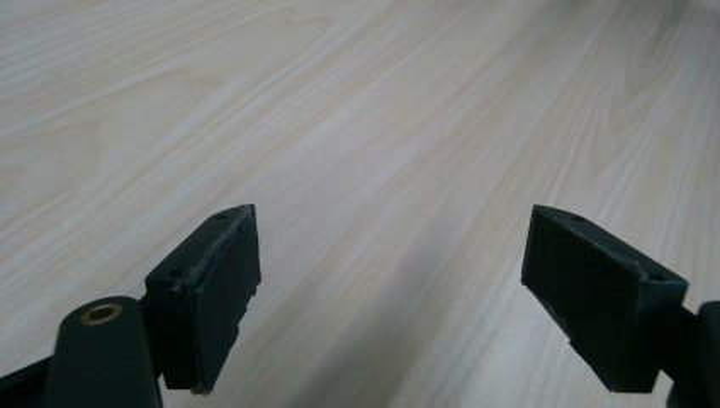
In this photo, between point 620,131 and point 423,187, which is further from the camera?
point 620,131

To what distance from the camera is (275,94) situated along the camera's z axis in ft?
0.58

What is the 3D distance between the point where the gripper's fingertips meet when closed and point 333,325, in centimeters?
4.3

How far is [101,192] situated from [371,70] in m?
0.14

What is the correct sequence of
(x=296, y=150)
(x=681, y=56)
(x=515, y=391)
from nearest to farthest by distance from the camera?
1. (x=515, y=391)
2. (x=296, y=150)
3. (x=681, y=56)

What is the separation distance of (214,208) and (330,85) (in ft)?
0.28

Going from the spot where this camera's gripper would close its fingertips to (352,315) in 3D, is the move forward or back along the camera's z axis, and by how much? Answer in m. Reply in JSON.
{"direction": "forward", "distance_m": 0.019}

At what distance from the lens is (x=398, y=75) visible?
7.89 inches

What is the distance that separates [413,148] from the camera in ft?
0.58

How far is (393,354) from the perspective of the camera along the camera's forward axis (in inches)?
5.04

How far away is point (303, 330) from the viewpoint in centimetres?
12.7

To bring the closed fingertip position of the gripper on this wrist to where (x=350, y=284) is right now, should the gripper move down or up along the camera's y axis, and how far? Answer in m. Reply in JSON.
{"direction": "down", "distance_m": 0.023}

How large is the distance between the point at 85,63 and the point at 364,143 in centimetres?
13.3

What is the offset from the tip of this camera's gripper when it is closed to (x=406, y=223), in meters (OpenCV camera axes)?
(0.010, 0.001, 0.042)

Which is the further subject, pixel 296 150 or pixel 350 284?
pixel 296 150

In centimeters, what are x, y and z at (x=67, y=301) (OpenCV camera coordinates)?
(-9.5, 3.2, 11.8)

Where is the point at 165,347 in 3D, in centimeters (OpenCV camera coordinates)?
(-3.2, 2.4, 6.1)

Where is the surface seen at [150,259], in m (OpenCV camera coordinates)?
(-0.074, 0.019, 0.130)

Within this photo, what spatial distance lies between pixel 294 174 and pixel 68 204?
83 millimetres

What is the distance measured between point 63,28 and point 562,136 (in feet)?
0.85

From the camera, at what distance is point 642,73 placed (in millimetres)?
244

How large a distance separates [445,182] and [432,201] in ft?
0.04

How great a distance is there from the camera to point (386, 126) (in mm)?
181

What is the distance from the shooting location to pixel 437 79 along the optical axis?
0.20 meters

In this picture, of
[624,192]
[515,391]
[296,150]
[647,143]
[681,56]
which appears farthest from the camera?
[681,56]

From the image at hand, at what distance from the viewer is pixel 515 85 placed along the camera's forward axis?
214 mm

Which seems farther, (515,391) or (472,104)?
(472,104)
